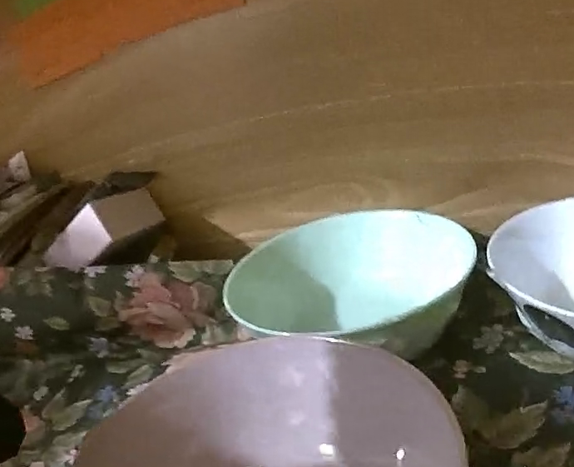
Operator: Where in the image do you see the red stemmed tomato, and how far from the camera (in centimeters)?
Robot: Not found
